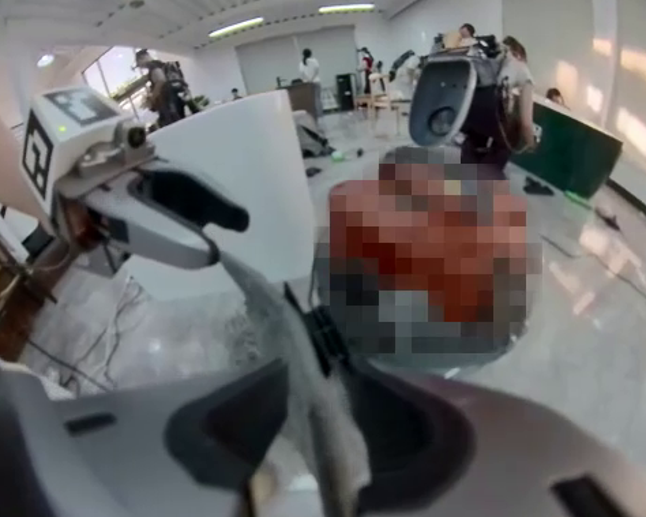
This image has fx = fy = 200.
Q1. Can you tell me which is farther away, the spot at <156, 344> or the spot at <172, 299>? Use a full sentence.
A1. Between the spot at <156, 344> and the spot at <172, 299>, the greater distance from the camera belongs to the spot at <172, 299>.

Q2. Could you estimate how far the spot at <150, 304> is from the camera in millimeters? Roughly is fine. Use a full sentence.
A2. Measured from the camera, the spot at <150, 304> is 737mm away.

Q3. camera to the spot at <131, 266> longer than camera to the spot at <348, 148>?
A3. nope

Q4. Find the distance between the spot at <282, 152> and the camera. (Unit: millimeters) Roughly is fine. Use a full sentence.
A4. The camera sees the spot at <282, 152> at a depth of 470mm.

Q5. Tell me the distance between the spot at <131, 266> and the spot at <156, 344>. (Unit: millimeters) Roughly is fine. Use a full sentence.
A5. The distance separating the spot at <131, 266> and the spot at <156, 344> is roughly 318mm.

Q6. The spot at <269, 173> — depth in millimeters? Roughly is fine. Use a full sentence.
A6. From the viewpoint of this photo, the spot at <269, 173> is 486mm away.

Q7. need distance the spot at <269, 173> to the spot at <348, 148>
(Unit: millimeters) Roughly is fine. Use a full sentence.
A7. A string stretched from the spot at <269, 173> to the spot at <348, 148> would measure 1822mm.

